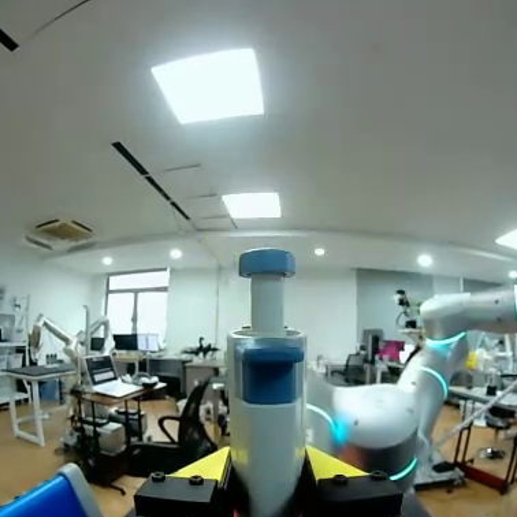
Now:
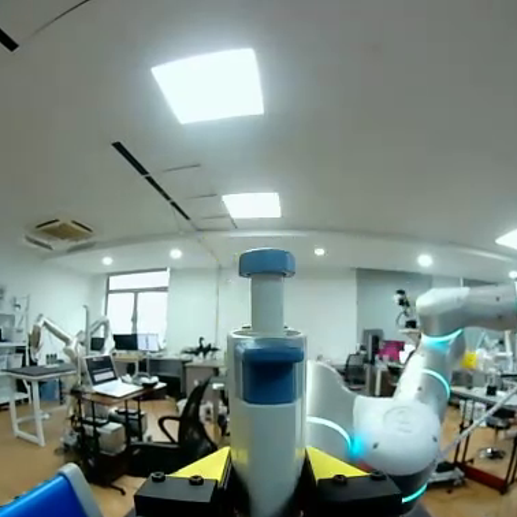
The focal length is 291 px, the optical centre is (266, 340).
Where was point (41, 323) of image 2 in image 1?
[41, 323]
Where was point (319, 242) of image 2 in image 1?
[319, 242]
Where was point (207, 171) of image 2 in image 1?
[207, 171]
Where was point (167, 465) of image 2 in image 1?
[167, 465]
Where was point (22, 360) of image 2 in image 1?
[22, 360]
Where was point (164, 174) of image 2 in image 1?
[164, 174]
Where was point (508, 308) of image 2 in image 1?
[507, 311]
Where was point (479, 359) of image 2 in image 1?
[479, 359]
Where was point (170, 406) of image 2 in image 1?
[170, 406]
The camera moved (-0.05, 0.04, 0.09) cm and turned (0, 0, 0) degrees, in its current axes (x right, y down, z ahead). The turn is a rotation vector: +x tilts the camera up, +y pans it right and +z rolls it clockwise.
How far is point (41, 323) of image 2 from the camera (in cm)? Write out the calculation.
In image 1: (41, 323)
Lens distortion: too large to triangulate
Estimated depth ≈ 201.9 cm
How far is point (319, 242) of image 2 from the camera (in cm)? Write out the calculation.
In image 1: (319, 242)
Lens distortion: too large to triangulate
Estimated depth ≈ 405.5 cm
